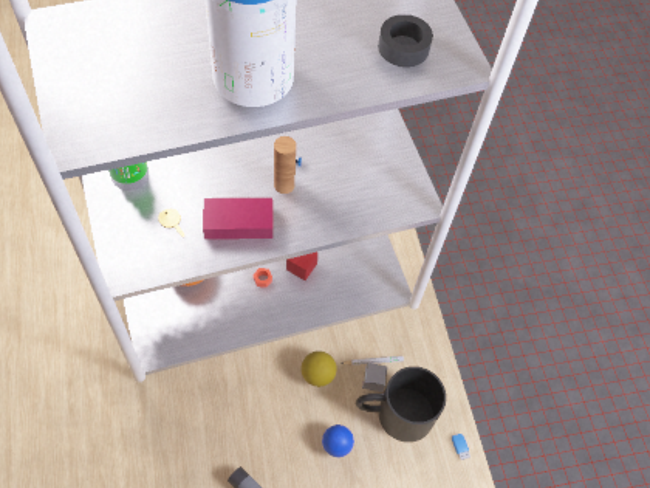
**the cylinder at (x=283, y=164) further than 70 cm from cam
(A) No (B) Yes**
B

**pixel (x=410, y=394) further than 220 cm from cam
(A) Yes (B) No**
B

**the ball at (x=319, y=369) further than 45 cm from cam
(A) No (B) Yes**
B

**pixel (x=543, y=422) further than 400 cm from cam
(A) No (B) Yes**
A

**the jar at (x=251, y=17) further than 120 cm from cam
(A) Yes (B) No**
B

